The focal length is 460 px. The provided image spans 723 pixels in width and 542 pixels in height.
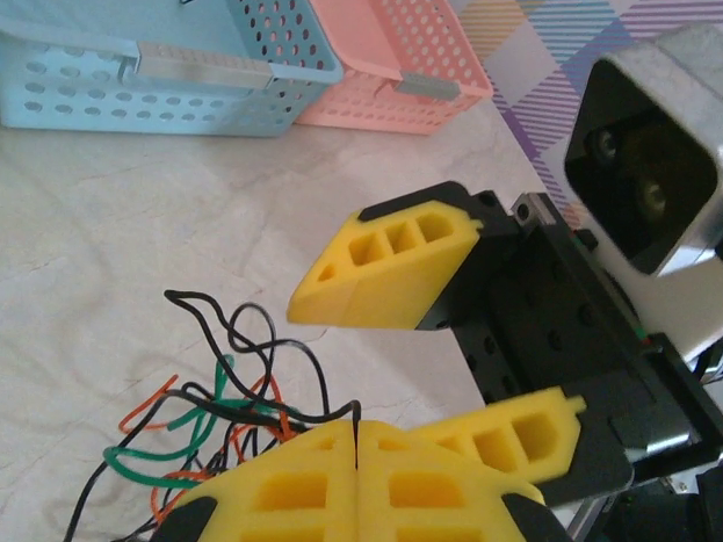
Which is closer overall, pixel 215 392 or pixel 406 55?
pixel 215 392

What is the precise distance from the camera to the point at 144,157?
0.300 metres

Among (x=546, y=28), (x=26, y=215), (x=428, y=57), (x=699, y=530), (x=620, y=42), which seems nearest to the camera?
(x=26, y=215)

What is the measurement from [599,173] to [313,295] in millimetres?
84

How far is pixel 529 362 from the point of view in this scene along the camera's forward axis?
156 millimetres

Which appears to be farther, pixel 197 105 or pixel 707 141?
pixel 197 105

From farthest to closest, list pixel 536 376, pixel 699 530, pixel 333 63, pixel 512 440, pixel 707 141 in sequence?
pixel 699 530, pixel 333 63, pixel 536 376, pixel 512 440, pixel 707 141

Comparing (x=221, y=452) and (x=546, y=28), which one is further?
(x=546, y=28)

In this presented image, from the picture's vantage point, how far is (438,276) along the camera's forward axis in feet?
0.501

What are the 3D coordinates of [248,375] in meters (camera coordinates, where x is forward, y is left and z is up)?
(0.279, 0.069, -0.064)

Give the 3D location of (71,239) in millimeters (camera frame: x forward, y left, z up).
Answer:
(252, 164, 18)

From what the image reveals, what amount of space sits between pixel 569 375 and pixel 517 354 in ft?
0.079

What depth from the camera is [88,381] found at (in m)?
0.229

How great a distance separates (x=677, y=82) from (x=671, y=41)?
0.042ft

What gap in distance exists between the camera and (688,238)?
0.307 feet

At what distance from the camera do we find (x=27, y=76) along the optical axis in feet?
0.738

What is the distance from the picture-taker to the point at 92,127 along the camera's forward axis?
0.908ft

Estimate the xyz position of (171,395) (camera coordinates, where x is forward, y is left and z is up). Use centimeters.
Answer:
(24.0, 10.2, -6.6)

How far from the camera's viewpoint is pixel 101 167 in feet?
0.919

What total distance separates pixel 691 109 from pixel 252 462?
0.101 metres

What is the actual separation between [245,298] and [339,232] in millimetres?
171

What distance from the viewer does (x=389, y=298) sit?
0.503 feet

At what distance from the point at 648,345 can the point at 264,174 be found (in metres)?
0.291
